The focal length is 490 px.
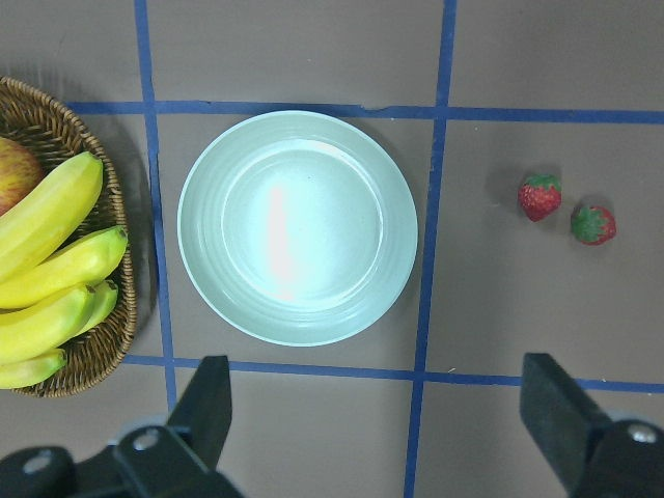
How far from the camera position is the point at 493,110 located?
0.383 m

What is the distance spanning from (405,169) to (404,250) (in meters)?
0.067

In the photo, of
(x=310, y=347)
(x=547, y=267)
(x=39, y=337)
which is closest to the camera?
(x=39, y=337)

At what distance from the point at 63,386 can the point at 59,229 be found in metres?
0.167

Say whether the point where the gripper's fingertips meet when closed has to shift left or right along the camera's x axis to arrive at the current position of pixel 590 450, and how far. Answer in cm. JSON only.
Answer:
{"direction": "right", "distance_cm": 4.3}

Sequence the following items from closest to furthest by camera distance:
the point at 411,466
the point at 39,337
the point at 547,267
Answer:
1. the point at 39,337
2. the point at 547,267
3. the point at 411,466

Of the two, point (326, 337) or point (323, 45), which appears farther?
point (326, 337)

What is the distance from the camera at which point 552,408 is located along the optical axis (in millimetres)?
123

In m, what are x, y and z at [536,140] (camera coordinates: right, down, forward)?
(0.157, -0.086, 0.387)

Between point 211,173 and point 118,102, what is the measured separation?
0.100 metres

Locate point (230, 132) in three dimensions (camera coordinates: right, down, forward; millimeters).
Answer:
(-85, -89, 376)

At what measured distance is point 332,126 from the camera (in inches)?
14.70

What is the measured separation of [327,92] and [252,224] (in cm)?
12.5

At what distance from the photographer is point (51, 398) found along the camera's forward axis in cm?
48.9

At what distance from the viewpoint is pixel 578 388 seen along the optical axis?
0.121 meters

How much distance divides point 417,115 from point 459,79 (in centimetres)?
4.1

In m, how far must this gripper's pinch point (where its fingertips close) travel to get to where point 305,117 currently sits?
0.256

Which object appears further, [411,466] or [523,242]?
[411,466]

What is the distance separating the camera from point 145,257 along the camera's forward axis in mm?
438

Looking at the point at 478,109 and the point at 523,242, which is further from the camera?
the point at 523,242

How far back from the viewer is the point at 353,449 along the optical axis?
1.575ft

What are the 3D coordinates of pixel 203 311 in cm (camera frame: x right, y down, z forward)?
(-12.6, 5.9, 44.9)

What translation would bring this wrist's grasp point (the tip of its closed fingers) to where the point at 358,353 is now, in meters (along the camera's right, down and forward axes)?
(0.005, 0.059, 0.291)

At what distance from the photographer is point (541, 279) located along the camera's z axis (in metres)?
0.419

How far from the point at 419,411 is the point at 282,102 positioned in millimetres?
308

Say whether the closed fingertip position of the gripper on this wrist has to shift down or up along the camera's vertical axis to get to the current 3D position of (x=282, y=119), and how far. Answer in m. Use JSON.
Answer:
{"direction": "up", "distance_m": 0.138}

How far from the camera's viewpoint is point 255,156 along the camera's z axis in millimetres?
394
